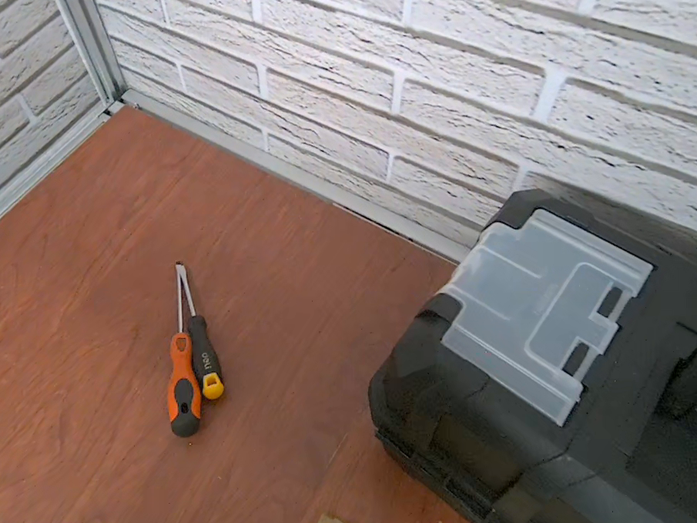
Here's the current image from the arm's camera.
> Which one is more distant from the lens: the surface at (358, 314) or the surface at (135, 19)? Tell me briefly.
My answer is the surface at (135, 19).
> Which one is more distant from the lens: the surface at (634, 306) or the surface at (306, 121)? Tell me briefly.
My answer is the surface at (306, 121).
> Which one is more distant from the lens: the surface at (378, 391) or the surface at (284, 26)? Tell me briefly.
My answer is the surface at (284, 26).
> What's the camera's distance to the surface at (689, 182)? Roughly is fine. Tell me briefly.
It's roughly 419 mm from the lens.
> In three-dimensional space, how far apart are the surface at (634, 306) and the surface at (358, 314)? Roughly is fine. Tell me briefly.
~262 mm
